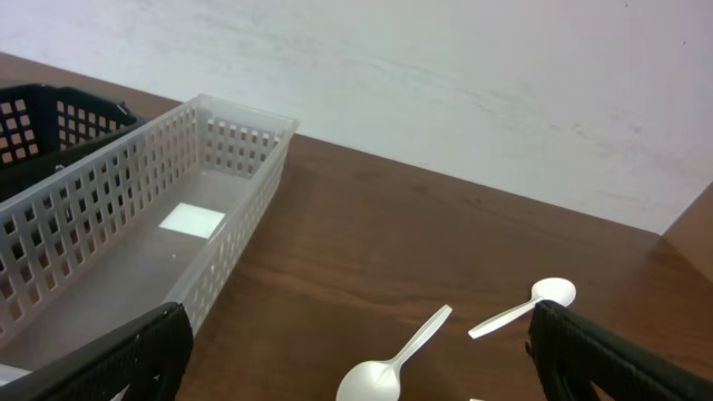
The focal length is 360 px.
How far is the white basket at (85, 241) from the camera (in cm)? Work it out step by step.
Actual size: about 15.7 cm
Edges: (98, 150), (196, 330)
Size in pixels = sqrt((196 - 98)^2 + (330 - 150)^2) = 205 px
Depth = focal length * actual size / size in pixels = 360 * 15.7 / 205 = 27.6 cm
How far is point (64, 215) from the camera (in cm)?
25.5
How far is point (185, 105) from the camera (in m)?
0.383
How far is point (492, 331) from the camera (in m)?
0.344
